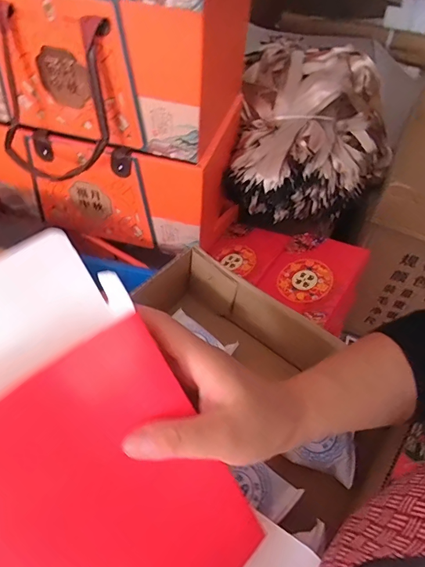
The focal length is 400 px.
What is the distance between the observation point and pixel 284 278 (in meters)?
0.657

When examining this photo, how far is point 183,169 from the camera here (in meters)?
0.549

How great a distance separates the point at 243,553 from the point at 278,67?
0.741 meters

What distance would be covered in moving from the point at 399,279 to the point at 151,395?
2.463ft

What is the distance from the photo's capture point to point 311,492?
38.9cm

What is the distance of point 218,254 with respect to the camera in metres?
0.731

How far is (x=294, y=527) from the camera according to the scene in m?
0.362

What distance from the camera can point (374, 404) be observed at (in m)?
0.283

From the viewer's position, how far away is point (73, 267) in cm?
23.6

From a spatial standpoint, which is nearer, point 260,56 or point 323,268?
point 323,268

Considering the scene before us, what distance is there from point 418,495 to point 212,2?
659 millimetres

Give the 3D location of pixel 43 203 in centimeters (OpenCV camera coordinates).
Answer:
(-28.4, -13.4, 67.2)

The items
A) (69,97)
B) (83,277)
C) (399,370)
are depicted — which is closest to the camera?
(83,277)

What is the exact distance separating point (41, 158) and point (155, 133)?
0.615 ft

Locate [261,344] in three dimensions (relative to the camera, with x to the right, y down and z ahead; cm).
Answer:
(6.3, 7.8, 51.6)

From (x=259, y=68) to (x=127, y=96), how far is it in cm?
35.5

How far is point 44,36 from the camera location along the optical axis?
47.3 cm

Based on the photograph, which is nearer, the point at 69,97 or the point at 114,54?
the point at 114,54

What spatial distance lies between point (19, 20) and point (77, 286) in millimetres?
410

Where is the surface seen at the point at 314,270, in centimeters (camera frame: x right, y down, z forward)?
(16.6, -2.1, 64.8)

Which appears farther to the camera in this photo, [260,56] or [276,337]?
[260,56]

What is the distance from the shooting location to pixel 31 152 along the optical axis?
58.4 centimetres

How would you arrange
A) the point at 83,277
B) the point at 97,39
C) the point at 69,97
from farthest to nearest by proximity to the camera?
the point at 69,97 > the point at 97,39 > the point at 83,277
